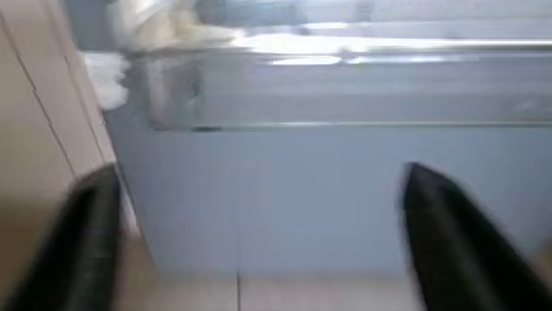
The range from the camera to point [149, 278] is 123 centimetres.
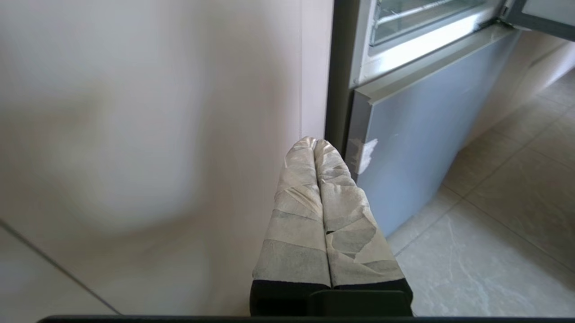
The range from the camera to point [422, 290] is 109 centimetres.
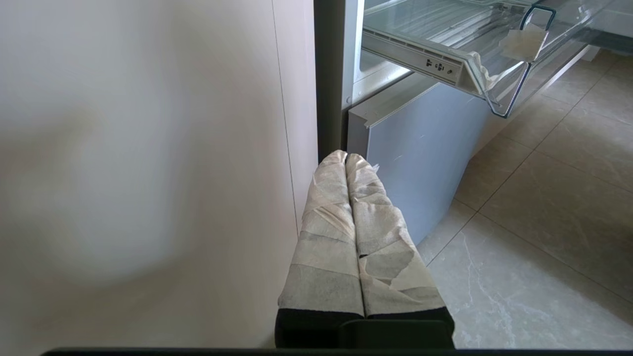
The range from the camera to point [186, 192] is 45 centimetres.
